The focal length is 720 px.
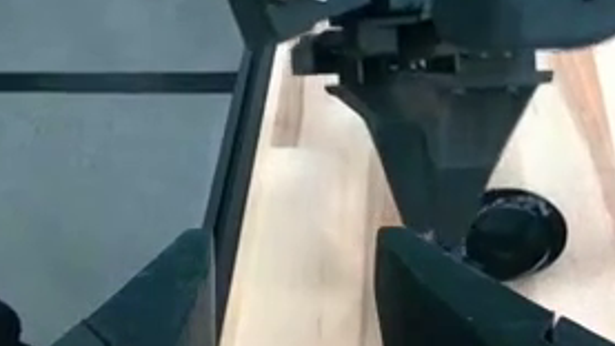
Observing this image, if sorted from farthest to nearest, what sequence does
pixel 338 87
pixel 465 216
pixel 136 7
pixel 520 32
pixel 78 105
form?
pixel 136 7 → pixel 78 105 → pixel 338 87 → pixel 465 216 → pixel 520 32

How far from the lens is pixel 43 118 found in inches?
61.82

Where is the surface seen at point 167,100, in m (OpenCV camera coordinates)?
(-0.308, -0.158, 1.568)

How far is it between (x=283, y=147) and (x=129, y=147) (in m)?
1.15

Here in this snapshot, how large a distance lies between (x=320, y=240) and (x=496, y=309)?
278mm

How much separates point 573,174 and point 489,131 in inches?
4.24

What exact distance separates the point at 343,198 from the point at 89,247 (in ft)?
3.49

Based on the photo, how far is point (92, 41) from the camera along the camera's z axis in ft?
5.66

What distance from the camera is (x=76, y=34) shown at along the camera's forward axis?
175.1cm

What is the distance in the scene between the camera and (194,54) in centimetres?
165.6

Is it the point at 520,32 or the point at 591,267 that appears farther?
the point at 591,267

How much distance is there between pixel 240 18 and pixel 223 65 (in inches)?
53.93

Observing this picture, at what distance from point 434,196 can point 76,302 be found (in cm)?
109.6

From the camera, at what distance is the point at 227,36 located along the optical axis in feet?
5.52

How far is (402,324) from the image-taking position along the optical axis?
0.10 m

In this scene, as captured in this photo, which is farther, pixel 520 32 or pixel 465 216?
pixel 465 216

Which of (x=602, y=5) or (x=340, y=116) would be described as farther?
(x=340, y=116)

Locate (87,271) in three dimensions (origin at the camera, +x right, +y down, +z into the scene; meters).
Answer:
(-0.403, 0.180, 1.307)

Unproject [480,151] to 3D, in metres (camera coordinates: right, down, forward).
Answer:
(0.067, -0.009, 0.290)

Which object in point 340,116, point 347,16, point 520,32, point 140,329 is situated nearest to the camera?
point 140,329

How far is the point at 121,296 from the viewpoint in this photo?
0.08m

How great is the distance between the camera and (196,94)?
157.4 cm

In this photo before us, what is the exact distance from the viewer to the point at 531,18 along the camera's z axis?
0.700ft
